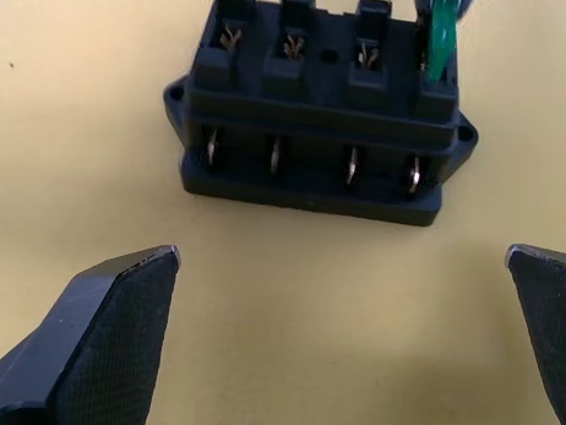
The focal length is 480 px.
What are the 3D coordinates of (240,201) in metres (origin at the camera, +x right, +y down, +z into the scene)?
(-0.010, -0.003, 0.120)

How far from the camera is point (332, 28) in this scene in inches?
4.44

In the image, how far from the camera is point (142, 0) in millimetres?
155

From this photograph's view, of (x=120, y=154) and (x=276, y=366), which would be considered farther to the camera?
(x=120, y=154)

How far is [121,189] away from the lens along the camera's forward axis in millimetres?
120

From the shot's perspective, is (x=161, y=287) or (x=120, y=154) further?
(x=120, y=154)

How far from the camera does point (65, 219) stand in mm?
115

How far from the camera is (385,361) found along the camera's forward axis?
10.0 centimetres

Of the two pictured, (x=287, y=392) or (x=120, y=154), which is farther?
(x=120, y=154)

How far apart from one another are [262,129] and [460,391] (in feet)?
0.23

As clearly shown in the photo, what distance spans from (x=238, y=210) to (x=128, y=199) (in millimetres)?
27

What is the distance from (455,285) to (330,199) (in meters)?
0.04

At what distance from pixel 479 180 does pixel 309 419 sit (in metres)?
0.07

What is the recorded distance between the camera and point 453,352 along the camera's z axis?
100mm

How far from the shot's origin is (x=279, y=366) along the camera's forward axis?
9.9cm

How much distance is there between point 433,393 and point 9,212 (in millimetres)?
103

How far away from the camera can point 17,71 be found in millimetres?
138

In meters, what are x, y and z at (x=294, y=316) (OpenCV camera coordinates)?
(0.003, 0.023, 0.105)

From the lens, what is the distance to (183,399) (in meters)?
0.09

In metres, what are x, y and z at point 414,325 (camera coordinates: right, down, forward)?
(0.029, 0.024, 0.104)
